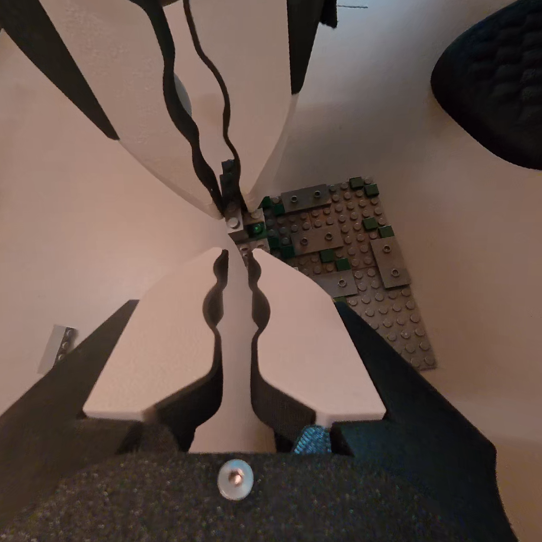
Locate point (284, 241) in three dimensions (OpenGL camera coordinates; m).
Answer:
(0.008, 0.020, -0.207)

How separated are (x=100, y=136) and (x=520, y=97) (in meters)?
0.310

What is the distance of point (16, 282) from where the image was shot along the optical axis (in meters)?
0.206

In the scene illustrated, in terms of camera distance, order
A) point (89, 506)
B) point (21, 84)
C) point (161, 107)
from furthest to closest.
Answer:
point (21, 84), point (161, 107), point (89, 506)

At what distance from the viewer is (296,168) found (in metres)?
0.228

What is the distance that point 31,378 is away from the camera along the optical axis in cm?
18.5

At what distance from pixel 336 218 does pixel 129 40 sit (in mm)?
159

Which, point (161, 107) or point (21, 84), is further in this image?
point (21, 84)

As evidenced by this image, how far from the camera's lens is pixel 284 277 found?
107 mm

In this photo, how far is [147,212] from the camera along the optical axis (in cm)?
22.1

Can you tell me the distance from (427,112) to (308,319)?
225 mm

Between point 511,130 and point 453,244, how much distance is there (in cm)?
8.5

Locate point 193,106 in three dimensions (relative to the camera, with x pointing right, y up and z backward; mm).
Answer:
(-67, 140, -250)

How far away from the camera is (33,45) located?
0.080m

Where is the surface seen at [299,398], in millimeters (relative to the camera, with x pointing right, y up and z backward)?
(6, -28, -67)

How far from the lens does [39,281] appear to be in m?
0.206

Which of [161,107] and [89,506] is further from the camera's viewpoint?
[161,107]

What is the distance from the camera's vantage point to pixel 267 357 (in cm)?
7.6

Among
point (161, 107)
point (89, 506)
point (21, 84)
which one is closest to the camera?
point (89, 506)

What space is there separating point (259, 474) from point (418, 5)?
14.28 inches

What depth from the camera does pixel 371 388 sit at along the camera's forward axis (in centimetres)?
7.1
